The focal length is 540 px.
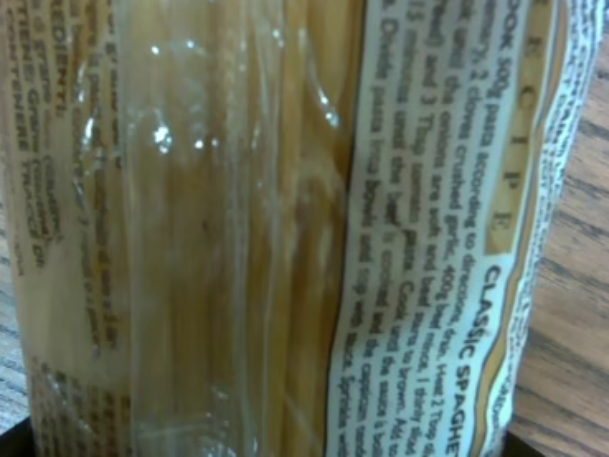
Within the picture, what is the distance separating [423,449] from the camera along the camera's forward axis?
0.070 m

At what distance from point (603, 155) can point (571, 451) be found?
0.056 metres

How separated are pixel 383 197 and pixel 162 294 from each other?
1.15 inches

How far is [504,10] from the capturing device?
6.1cm

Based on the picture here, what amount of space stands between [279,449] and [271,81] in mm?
46

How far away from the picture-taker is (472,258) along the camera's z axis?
68 mm

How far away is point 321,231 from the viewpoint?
0.063m

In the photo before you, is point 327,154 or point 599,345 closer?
point 327,154

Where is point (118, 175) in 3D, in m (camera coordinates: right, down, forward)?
(-0.022, -0.006, 0.062)

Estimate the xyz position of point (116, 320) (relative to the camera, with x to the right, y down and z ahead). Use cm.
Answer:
(-2.4, 1.2, 6.6)

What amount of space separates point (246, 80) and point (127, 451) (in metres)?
0.049

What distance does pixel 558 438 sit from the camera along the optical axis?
102 millimetres

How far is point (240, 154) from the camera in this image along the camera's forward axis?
0.063m

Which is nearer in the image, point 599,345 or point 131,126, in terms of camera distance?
point 131,126

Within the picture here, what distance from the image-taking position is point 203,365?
0.220 ft

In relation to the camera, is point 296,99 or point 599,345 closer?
point 296,99

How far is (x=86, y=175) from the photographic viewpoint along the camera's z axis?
0.201 ft

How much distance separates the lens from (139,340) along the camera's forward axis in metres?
0.067

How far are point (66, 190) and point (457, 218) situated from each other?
0.047 metres

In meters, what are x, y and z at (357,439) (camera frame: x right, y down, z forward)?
(0.007, 0.027, 0.069)

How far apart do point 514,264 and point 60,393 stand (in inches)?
2.48
